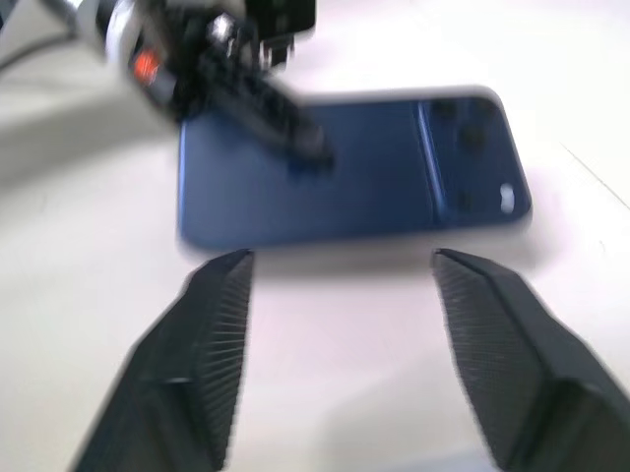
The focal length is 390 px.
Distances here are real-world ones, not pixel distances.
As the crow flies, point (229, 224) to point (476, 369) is 0.117 m.
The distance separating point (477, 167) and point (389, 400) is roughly 0.114 m.
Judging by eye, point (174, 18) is 0.183 m from the camera.
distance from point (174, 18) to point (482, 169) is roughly 0.163 m
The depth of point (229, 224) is 0.167 m.
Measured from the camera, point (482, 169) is 0.185 m away.
